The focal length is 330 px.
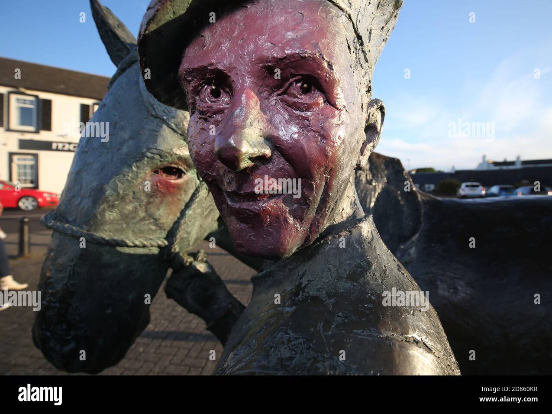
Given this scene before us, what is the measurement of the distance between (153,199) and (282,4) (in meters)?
1.30

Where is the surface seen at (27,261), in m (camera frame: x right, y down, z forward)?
(-5.85, 1.29, 7.91)

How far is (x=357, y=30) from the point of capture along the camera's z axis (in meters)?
1.16

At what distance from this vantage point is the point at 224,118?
3.56 feet

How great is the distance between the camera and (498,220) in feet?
7.31

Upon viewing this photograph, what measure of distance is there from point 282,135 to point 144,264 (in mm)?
1348

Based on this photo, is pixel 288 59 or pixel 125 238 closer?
pixel 288 59

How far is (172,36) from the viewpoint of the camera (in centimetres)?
124

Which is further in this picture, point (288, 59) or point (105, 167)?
point (105, 167)

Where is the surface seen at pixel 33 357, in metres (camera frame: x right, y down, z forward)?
(-2.89, 1.80, 4.00)

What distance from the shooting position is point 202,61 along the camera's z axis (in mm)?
1129

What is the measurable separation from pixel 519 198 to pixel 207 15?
239 cm

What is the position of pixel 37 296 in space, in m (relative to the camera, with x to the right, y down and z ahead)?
(-1.29, 0.48, 1.82)

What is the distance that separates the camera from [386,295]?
1.12 meters

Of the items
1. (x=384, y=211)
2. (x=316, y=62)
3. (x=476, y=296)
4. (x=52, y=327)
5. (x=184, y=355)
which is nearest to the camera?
(x=316, y=62)

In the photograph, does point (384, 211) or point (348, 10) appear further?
point (384, 211)

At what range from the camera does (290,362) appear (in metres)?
0.91

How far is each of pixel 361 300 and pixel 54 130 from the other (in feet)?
79.8

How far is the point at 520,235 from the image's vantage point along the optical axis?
2114 mm

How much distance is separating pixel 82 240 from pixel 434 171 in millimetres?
47238

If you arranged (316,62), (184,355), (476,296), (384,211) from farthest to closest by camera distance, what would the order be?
(184,355)
(384,211)
(476,296)
(316,62)

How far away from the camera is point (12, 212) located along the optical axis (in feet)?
54.3

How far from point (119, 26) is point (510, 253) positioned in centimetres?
307
